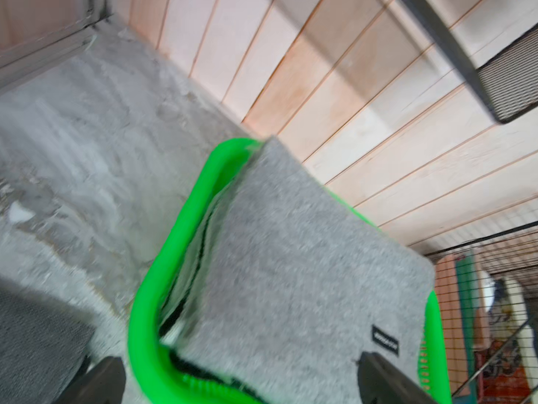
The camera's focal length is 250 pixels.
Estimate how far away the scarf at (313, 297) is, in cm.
23.9
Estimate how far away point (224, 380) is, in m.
0.182
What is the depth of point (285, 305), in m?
0.221
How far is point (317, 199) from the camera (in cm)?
25.9
